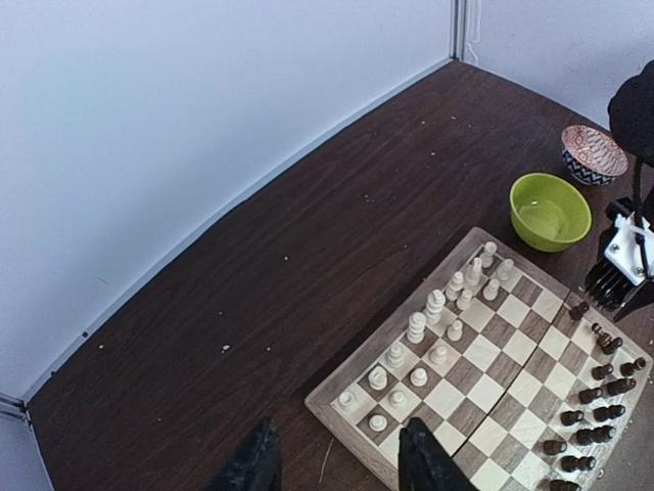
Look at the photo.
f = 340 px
Q1. Camera-to-surface at (68,45) range?
A1. Roughly 24.0cm.

Q2. How far does the camera sit from the surface at (354,390)?
A2. Roughly 32.1cm.

Q3. How far is the surface at (318,372) located from the surface at (68,45)?
A3. Roughly 45.2cm.

